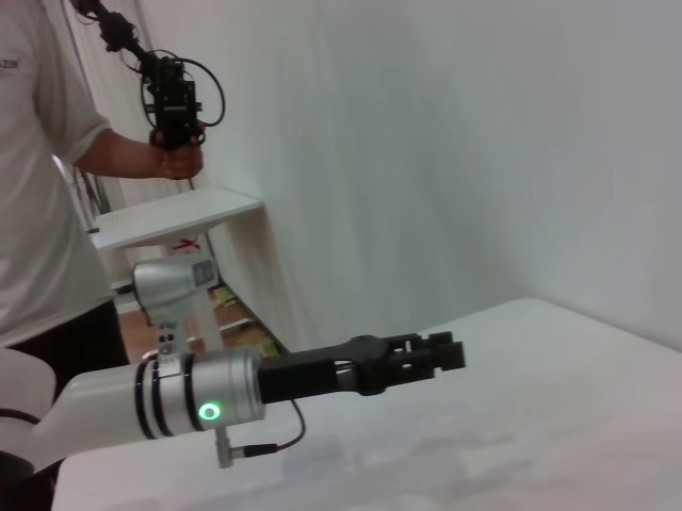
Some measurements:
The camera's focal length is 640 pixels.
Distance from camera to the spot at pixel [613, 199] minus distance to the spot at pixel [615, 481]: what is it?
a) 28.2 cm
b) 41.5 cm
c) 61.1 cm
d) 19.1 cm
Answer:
d)
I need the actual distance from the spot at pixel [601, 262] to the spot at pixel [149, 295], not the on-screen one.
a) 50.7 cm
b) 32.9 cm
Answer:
a)
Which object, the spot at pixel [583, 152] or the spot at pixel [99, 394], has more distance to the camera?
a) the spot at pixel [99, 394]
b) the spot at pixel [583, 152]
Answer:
b)
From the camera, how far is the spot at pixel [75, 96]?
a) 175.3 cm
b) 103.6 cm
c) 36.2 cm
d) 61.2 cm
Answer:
b)
